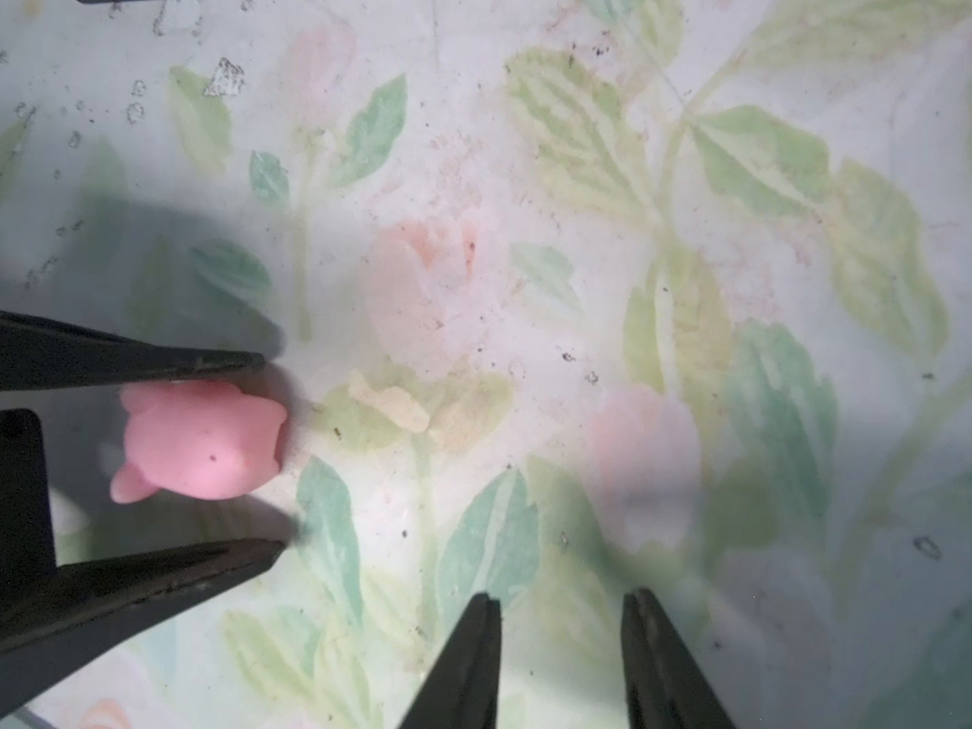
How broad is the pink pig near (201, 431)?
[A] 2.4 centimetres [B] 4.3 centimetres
B
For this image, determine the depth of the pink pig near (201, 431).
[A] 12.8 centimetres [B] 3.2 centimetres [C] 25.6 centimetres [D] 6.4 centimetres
A
